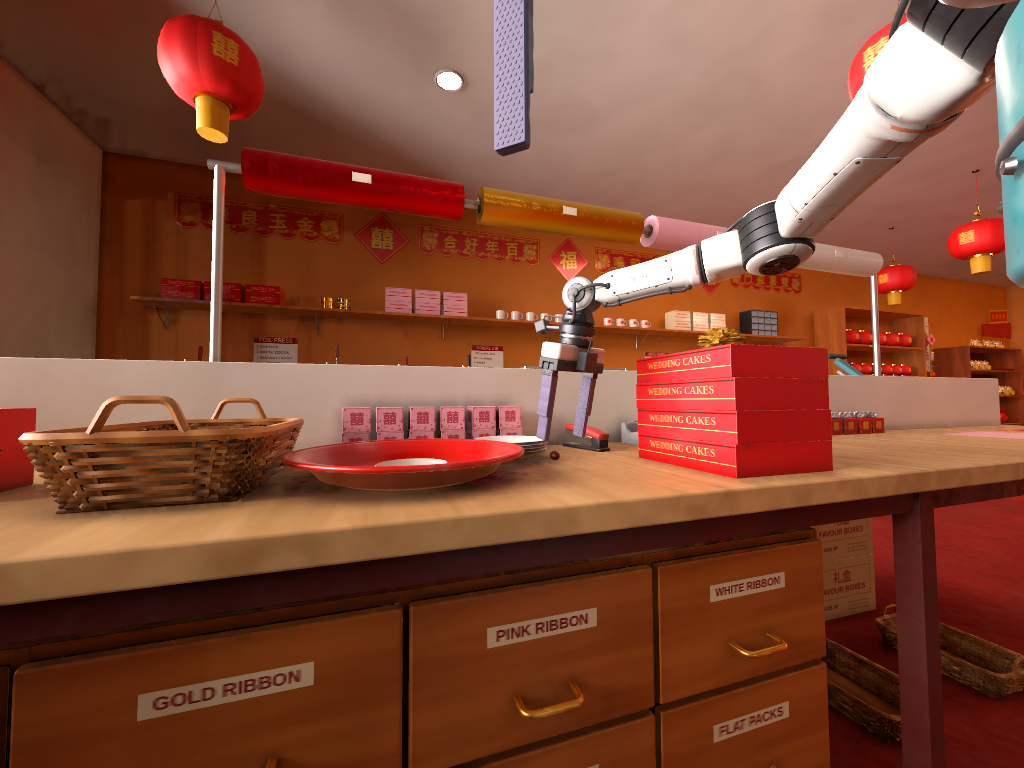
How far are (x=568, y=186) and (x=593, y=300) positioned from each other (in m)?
3.077

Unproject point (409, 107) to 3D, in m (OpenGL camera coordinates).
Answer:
(-0.619, 1.670, -2.473)

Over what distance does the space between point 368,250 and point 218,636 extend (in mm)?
3437

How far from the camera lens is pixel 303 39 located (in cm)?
200.5

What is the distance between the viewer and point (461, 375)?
1.002 metres

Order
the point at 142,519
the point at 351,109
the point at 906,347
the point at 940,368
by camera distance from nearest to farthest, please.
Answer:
the point at 142,519, the point at 351,109, the point at 906,347, the point at 940,368

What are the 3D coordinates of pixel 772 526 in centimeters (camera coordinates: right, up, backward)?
(37.5, -20.5, -58.9)

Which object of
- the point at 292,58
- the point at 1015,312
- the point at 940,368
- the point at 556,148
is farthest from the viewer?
the point at 1015,312

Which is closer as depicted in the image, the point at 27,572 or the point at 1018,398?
the point at 27,572

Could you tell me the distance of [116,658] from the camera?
382 mm

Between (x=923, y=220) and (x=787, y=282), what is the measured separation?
4.061 ft

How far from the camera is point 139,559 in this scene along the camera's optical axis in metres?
0.332

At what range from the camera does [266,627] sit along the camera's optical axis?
1.400 feet

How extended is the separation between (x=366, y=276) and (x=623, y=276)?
314.8 cm

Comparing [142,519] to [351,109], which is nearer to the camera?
[142,519]

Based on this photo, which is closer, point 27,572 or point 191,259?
point 27,572

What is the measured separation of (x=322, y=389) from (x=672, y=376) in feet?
2.377

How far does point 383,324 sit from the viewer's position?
3445 millimetres

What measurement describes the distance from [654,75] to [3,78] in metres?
3.403

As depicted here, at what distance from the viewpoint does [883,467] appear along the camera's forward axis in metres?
0.694

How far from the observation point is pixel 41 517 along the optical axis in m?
0.419

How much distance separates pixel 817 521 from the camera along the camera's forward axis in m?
0.619

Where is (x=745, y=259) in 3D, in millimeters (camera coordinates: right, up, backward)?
(330, 176, -579)
